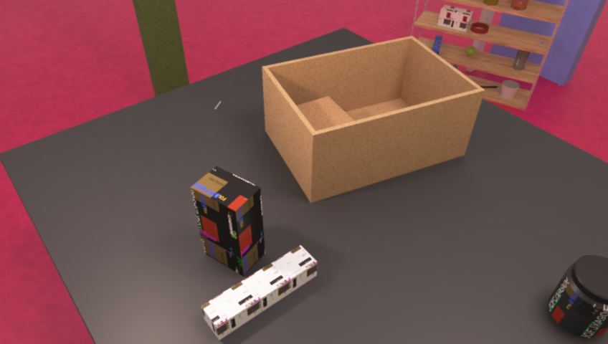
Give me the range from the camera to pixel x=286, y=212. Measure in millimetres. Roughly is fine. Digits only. 915
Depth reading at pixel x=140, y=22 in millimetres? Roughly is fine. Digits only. 2067
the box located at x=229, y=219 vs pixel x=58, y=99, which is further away pixel x=58, y=99
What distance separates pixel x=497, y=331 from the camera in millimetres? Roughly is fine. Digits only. 732
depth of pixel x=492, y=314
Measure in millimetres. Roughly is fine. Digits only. 754
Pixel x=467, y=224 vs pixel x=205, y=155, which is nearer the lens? pixel x=467, y=224
